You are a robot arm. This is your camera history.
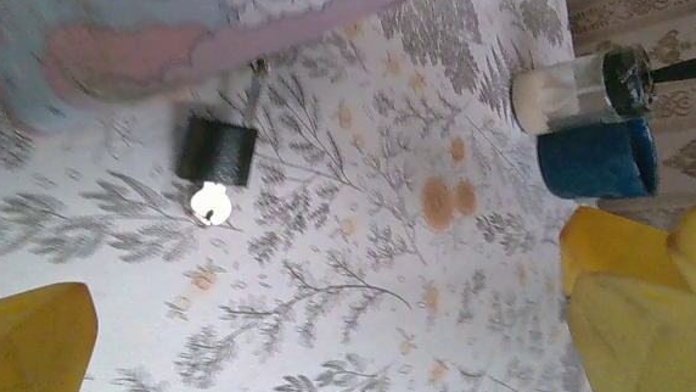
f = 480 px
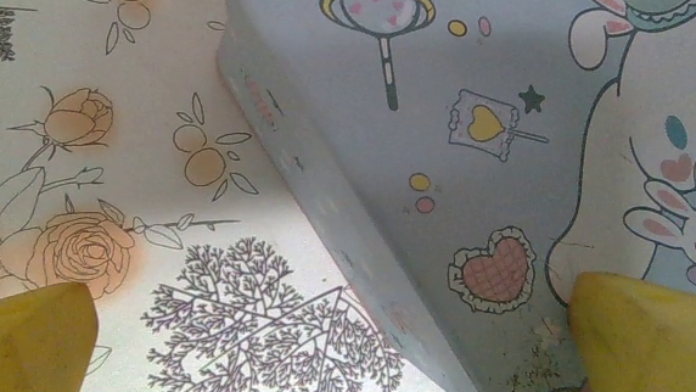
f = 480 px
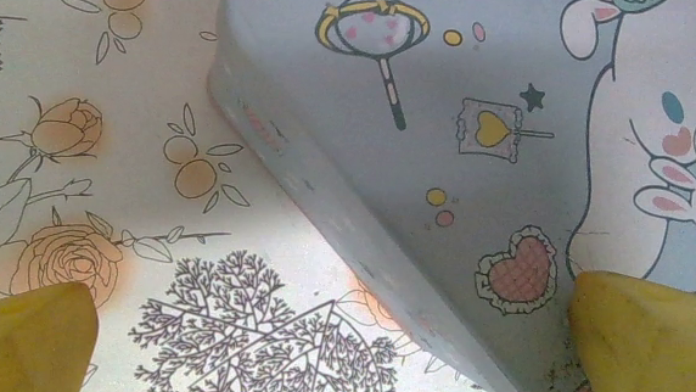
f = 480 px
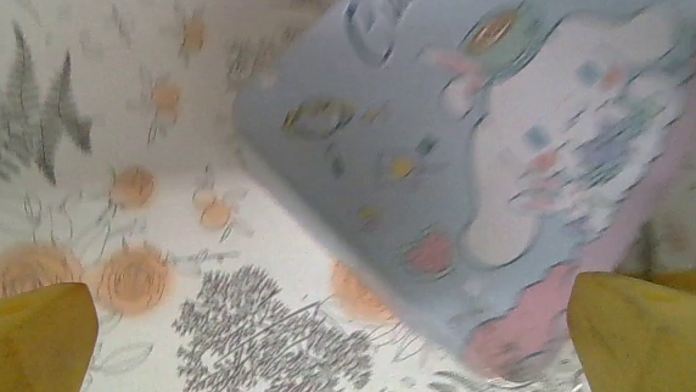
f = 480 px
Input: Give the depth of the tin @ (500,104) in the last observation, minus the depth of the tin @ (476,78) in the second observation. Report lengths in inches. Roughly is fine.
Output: 3 in.
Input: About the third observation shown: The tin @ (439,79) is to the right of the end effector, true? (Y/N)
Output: Y.
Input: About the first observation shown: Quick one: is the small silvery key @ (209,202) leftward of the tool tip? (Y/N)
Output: Y.
